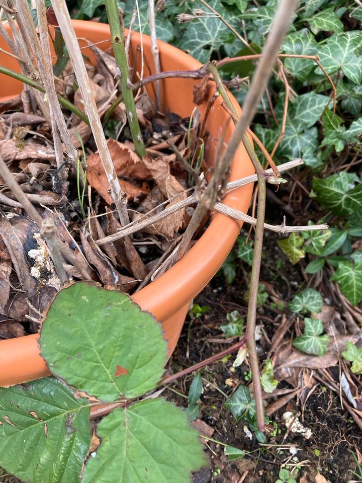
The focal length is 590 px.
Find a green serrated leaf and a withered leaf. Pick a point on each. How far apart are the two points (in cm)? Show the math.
Green serrated leaf: at (102, 342), depth: about 35.6 cm
Withered leaf: at (122, 169), depth: about 46.0 cm
Offset in the image plane: about 11.6 cm
Depth offset = 46.0 - 35.6 = 10.4 cm
Distance = sqrt(offset in the image plane^2 + depth offset^2) = sqrt(11.6^2 + 10.4^2) = 15.6 cm
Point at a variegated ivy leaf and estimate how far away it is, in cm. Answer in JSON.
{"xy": [300, 48], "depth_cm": 52.3}
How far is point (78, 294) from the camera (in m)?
0.360
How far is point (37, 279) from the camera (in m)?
0.411
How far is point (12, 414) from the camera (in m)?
0.384
